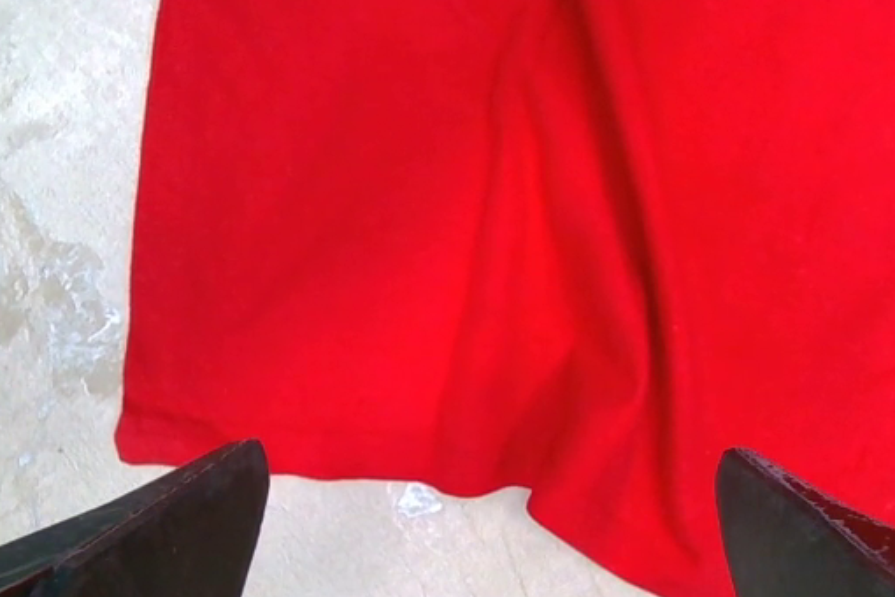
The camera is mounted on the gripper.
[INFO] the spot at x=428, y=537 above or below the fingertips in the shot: below
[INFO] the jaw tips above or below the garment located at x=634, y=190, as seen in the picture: below
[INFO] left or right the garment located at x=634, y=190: right
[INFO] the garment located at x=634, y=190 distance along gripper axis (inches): 5.7
